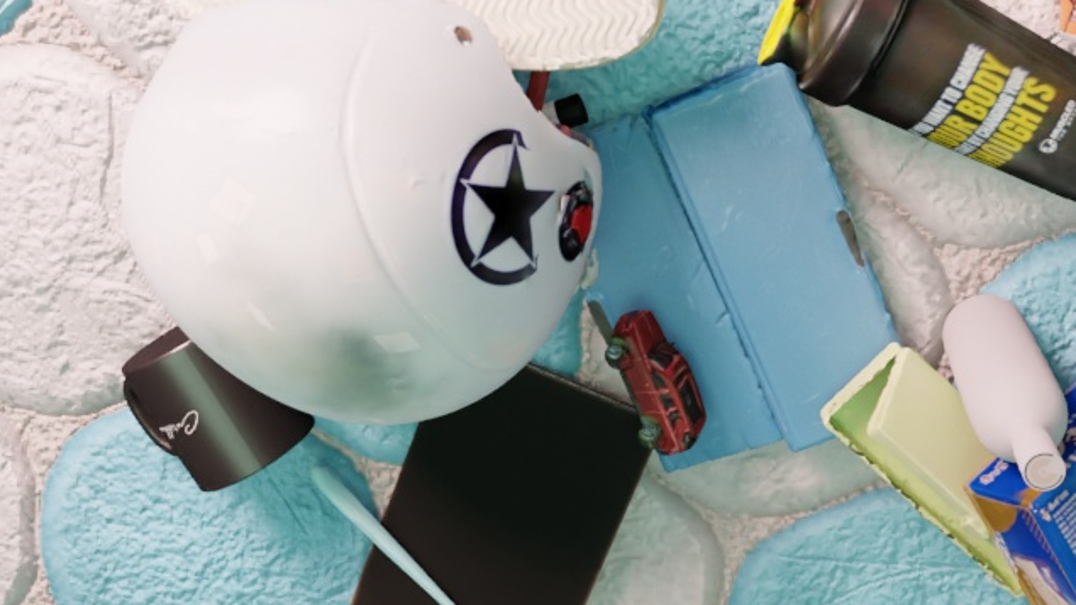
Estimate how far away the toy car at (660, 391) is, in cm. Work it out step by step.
Opposite edges: (624, 313), (692, 447)
Physical size ≈ 8.9 cm
Size in the image = √((692 - 624)² + (447 - 313)²) = 150 px
Focal length ≈ 1550 px
Depth = focal length × physical size / size in the image = 1550 × 8.9 / 150 = 92.0 cm
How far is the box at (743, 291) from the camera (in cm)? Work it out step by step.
Opposite edges: (662, 105), (796, 451)
Physical size ≈ 22.1 cm
Size in the image = √((796 - 662)² + (451 - 105)²) = 371 px
Depth = focal length × physical size / size in the image = 1550 × 22.1 / 371 = 92.3 cm
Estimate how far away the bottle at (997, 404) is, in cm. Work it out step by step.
Opposite edges: (963, 300), (1055, 487)
Physical size ≈ 11.6 cm
Size in the image = √((1055 - 963)² + (487 - 300)²) = 208 px
Depth = focal length × physical size / size in the image = 1550 × 11.6 / 208 = 86.4 cm
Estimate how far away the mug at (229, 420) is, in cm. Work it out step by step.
Opposite edges: (148, 344), (268, 465)
Physical size ≈ 10.3 cm
Size in the image = √((268 - 148)² + (465 - 344)²) = 170 px
Depth = focal length × physical size / size in the image = 1550 × 10.3 / 170 = 93.9 cm
